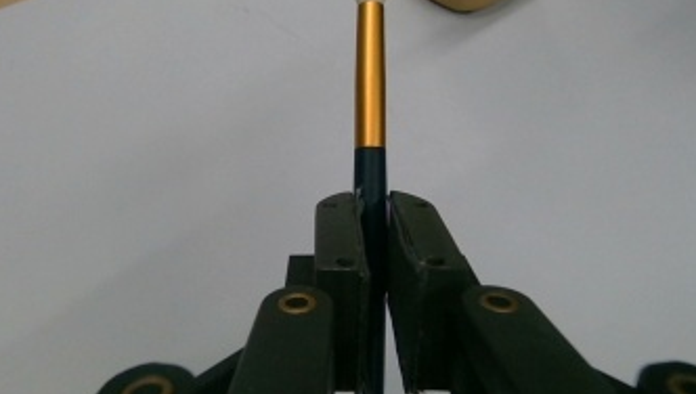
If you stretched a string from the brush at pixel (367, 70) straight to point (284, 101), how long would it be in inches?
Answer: It's about 6.8 inches.
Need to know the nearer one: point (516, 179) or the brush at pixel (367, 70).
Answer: Going with the brush at pixel (367, 70).
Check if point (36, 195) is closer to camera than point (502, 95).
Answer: Yes
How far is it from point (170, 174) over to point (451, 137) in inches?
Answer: About 5.9 inches.
